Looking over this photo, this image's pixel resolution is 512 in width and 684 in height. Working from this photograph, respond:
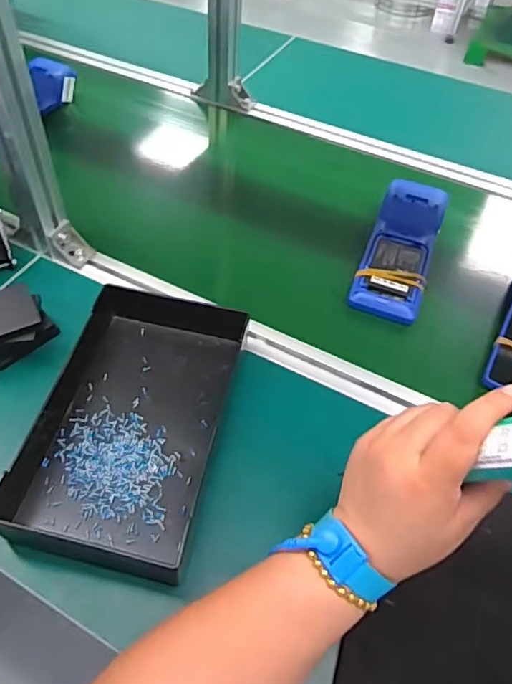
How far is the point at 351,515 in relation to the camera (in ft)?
1.195

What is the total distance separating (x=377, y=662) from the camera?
0.407 metres

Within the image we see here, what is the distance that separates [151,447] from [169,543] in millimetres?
89

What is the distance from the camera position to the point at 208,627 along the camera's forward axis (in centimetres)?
34.4

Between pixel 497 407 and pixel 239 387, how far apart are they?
0.276 m

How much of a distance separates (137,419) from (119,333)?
112 mm

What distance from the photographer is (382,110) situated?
1096 mm

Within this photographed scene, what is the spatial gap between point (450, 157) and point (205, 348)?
842 mm

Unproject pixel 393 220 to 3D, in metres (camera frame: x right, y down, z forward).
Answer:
(0.184, -0.163, 0.706)

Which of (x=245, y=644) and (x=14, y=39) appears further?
(x=14, y=39)

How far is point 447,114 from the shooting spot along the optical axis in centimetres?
109.2

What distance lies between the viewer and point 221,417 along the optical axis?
0.526m

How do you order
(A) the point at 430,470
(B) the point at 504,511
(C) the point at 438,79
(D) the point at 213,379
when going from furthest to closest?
1. (C) the point at 438,79
2. (D) the point at 213,379
3. (B) the point at 504,511
4. (A) the point at 430,470

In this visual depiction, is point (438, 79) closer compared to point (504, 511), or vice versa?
point (504, 511)

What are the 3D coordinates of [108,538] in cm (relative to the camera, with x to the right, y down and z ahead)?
(-12.4, 16.5, 44.9)

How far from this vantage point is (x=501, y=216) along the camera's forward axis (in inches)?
31.48

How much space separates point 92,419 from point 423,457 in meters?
0.318

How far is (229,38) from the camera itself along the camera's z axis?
0.822 m

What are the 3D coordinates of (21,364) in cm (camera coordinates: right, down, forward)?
(-25.0, 2.4, 55.8)

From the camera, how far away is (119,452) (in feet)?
1.619

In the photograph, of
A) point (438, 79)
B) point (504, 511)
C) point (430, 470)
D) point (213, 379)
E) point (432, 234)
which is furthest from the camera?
point (438, 79)

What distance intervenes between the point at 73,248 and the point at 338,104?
70.5cm

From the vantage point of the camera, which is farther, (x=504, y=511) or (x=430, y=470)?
(x=504, y=511)
